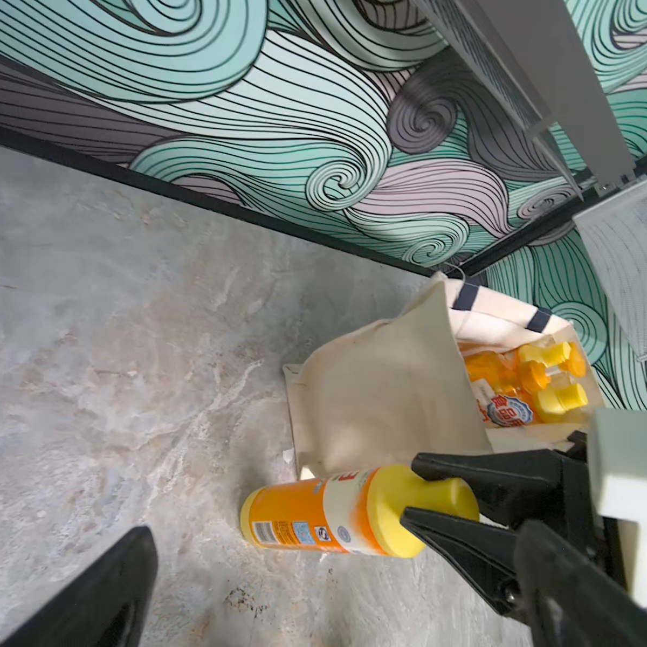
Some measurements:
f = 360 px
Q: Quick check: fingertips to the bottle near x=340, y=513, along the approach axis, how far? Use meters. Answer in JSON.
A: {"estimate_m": 0.115}
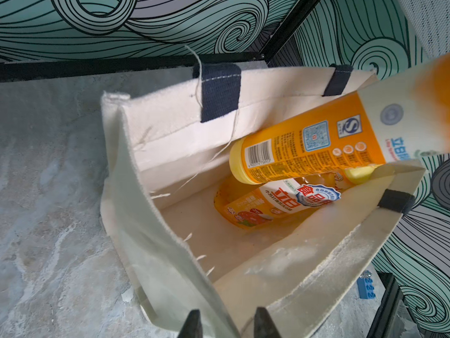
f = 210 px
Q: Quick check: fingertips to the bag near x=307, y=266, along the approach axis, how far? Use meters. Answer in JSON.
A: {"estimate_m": 0.076}
